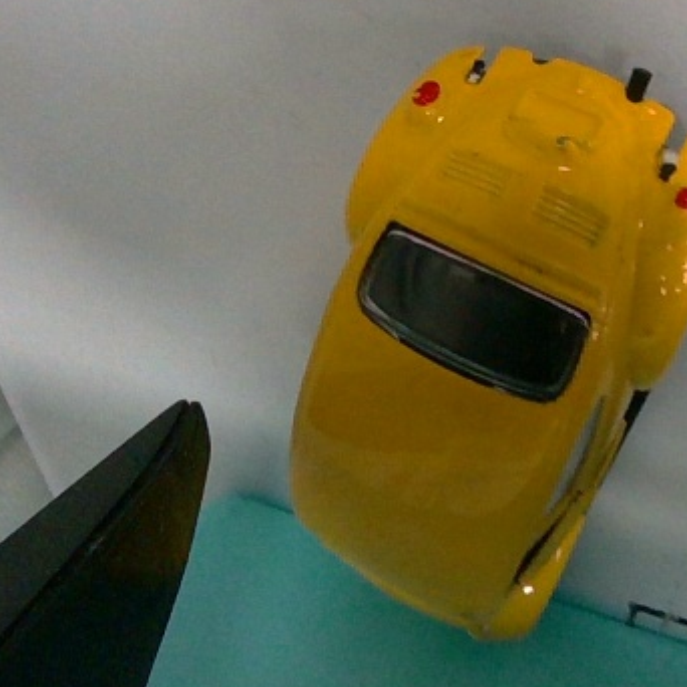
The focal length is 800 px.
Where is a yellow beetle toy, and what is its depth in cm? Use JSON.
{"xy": [511, 336], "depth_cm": 8.0}
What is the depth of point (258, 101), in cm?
12.4
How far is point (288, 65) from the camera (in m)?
0.12
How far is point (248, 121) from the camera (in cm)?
12.7
